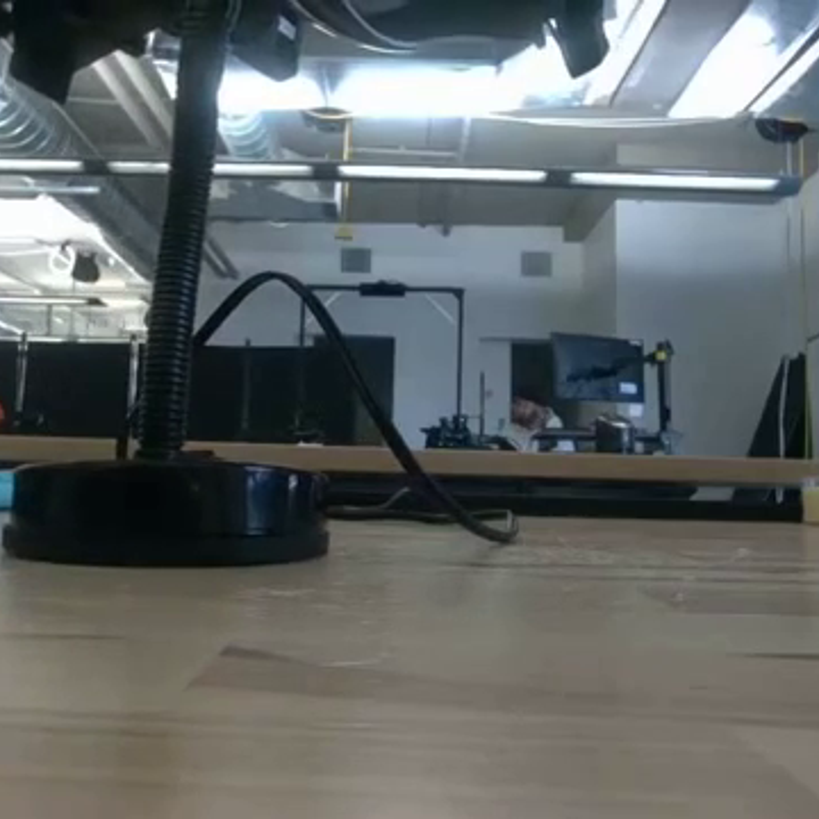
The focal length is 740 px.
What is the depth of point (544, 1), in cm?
33.6
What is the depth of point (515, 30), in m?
0.325
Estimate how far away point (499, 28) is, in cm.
32.5
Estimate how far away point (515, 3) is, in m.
0.316
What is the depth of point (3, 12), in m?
0.445
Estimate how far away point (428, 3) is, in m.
0.329
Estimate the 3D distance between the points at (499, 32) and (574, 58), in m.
0.040
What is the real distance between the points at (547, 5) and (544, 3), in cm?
0.2
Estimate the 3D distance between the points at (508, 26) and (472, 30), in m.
0.016
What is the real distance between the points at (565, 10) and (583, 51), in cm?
2.6
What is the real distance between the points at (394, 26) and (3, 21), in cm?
27.1
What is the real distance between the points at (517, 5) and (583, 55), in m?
0.045
